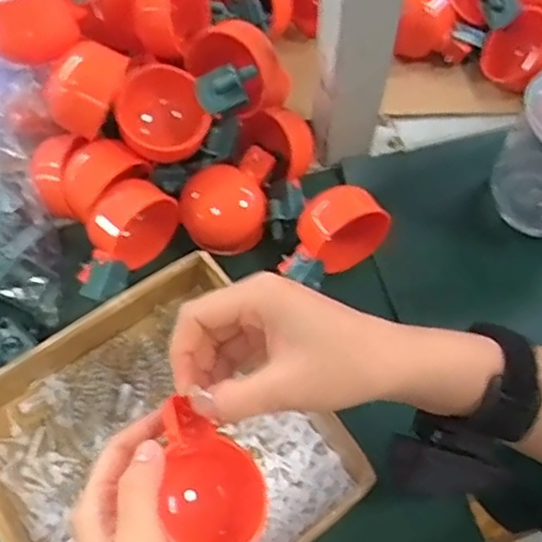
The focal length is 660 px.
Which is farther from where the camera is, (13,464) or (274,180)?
(274,180)

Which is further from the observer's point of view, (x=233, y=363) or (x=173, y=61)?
(x=173, y=61)

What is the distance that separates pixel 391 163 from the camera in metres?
0.53

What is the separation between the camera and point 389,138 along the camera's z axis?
553 millimetres

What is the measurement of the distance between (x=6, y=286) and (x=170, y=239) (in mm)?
117

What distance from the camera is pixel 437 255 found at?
1.721 feet

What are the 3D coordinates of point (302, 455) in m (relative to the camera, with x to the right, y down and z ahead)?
(0.020, 0.116, 0.411)

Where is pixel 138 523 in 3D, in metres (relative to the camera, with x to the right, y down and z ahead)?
(-0.060, 0.114, 0.296)

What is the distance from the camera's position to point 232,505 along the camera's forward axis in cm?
34.6

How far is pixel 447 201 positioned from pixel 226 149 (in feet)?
0.58

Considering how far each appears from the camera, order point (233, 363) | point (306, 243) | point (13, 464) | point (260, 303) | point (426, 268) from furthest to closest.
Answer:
point (426, 268)
point (306, 243)
point (13, 464)
point (233, 363)
point (260, 303)

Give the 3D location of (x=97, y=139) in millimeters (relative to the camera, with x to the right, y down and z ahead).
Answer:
(-120, -91, 470)

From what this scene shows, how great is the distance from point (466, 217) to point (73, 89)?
30.0cm

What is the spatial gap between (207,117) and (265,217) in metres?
0.08

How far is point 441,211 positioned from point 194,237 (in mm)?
194

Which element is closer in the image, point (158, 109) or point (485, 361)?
point (485, 361)

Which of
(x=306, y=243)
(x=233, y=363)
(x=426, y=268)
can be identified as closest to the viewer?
(x=233, y=363)

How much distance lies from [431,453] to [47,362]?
0.26 meters

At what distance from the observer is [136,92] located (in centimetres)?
48.4

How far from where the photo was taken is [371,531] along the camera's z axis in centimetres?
41.0

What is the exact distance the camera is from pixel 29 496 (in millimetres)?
401

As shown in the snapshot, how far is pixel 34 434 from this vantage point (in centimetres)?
42.1

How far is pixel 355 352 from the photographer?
1.051ft
